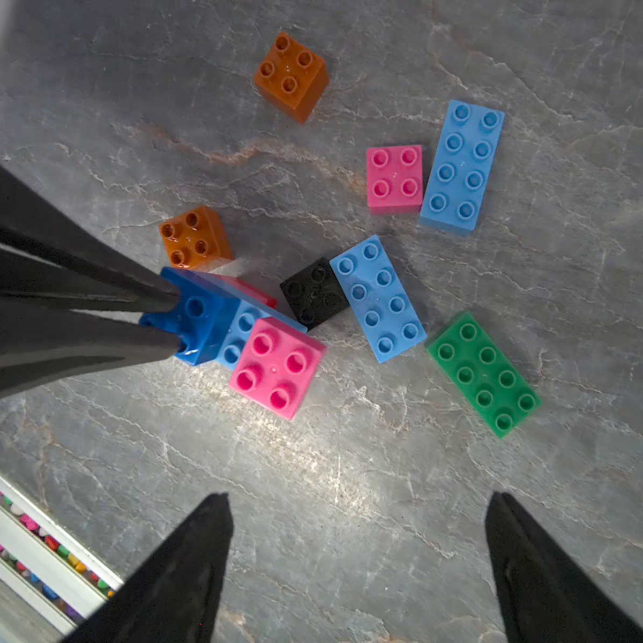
Imagine wiping the image blank with a sideways stroke beginning at the right border. Does the light blue brick located at [468, 143] vanish ahead of the centre point?
Answer:
yes
If a card slides sideways across the lens and the orange brick located at [293, 79] is still visible after the light blue brick located at [468, 143] is hidden, which side did the card come from, right or left?
Answer:
right
